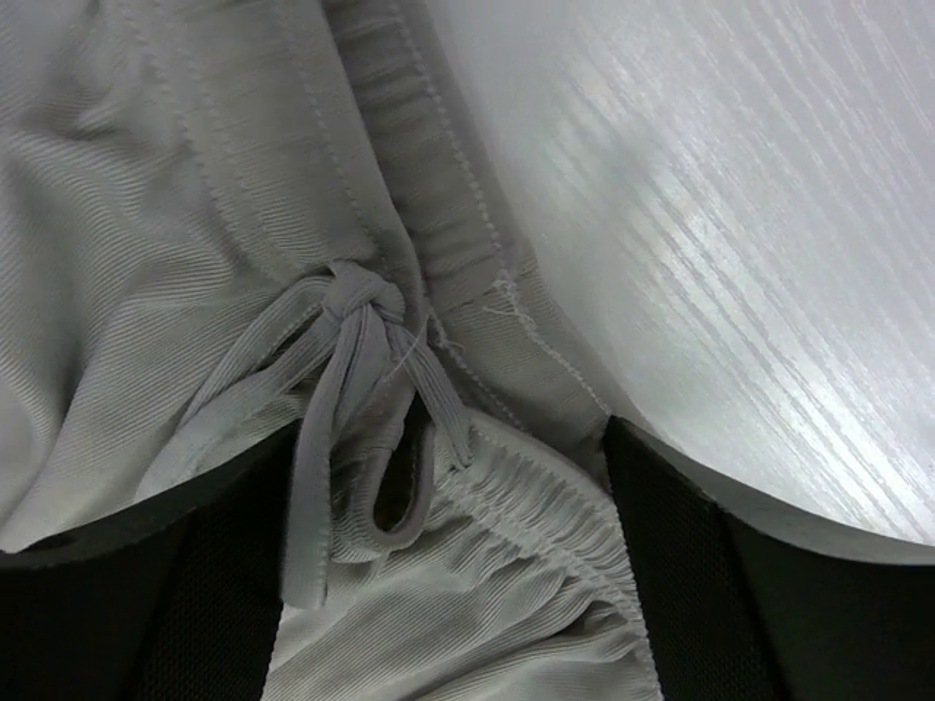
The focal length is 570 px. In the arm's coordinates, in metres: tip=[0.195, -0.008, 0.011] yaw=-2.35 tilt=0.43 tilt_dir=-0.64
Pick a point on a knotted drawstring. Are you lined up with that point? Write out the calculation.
Knotted drawstring: at (358, 332)
Going straight down, the gripper lands at: (457, 431)
Error right in the picture ≈ -0.019 m
Error up in the picture ≈ 0.038 m
Picture right, in the arm's axes = (cos(yaw), sin(yaw)) = (cos(-2.35), sin(-2.35)) = (-0.703, -0.711)
Picture up, in the arm's axes = (-sin(yaw), cos(yaw)) = (0.711, -0.703)
Move = error right × picture right + error up × picture up = -0.019 × (-0.703, -0.711) + 0.038 × (0.711, -0.703) = (0.040, -0.013) m
Target = tip + move = (0.195, -0.008) + (0.040, -0.013) = (0.235, -0.021) m
Distance to move = √(0.040² + (-0.013)²) = 0.042 m
Lined up (within 0.02 m)? 0.042 ≥ 0.02, so no
